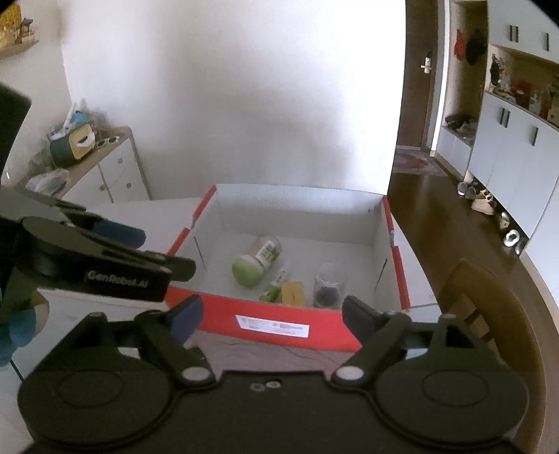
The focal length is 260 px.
1. Say whether pixel (351, 93) is located less than 0.4m from the camera that shot this. Answer yes or no.
no
2. Check whether the distance from the camera to pixel (203, 21) exceeds 0.4m. Answer yes or no.
yes
3. the depth at pixel (187, 122)?
1.015m
